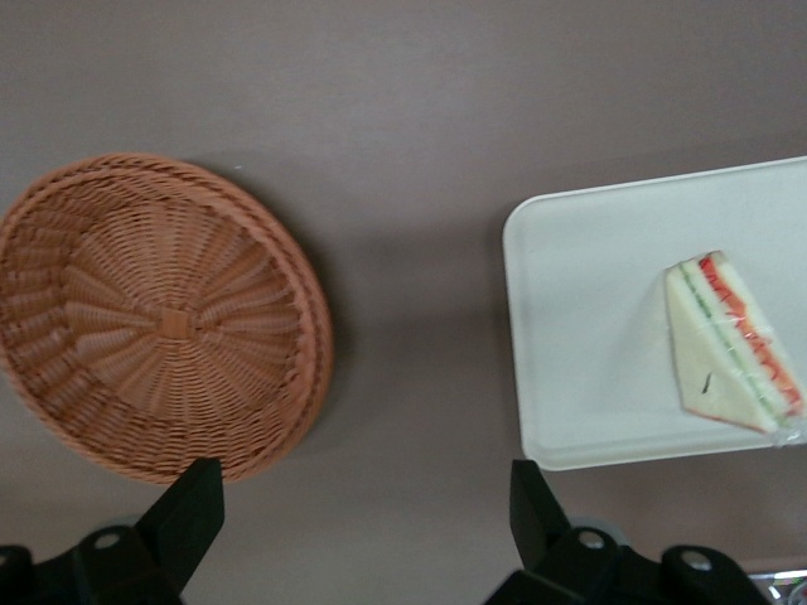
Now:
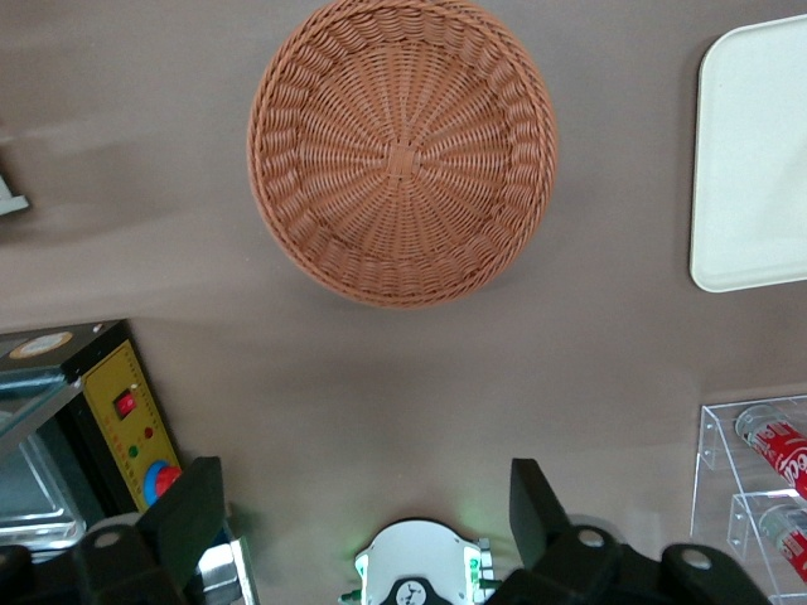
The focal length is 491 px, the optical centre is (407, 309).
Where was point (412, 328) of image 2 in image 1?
hidden
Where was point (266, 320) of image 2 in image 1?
[55, 480]
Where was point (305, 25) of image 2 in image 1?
[31, 191]
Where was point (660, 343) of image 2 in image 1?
[503, 519]
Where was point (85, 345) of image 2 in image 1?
out of view
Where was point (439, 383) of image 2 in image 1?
[257, 553]
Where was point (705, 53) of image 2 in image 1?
[508, 218]
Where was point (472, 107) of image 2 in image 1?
[248, 271]
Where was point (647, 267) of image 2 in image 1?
[476, 439]
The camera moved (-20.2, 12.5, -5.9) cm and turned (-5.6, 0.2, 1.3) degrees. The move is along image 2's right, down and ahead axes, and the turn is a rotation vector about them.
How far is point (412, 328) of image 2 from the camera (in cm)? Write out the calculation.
Same point in image 1: hidden, so can't triangulate
Estimated depth: about 59.0 cm
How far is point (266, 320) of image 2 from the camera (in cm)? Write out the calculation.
Same point in image 1: (55, 480)
Lens distortion: small
With the camera's turn undone = (55, 480) rotated by (5.6, -0.2, -1.3) degrees = (66, 436)
Disparity in x = 66 - 266 = -200 px
Pixels from centre = 66 - 407 = -341 px
Depth = (focal length * move right - pixels from centre * move ahead) / disparity = (491 * (-20.2) - (-341) * (-5.9)) / (-200) = (-9918.2 - 2011.9) / (-200) = -11930.1 / (-200) = 59.7 cm
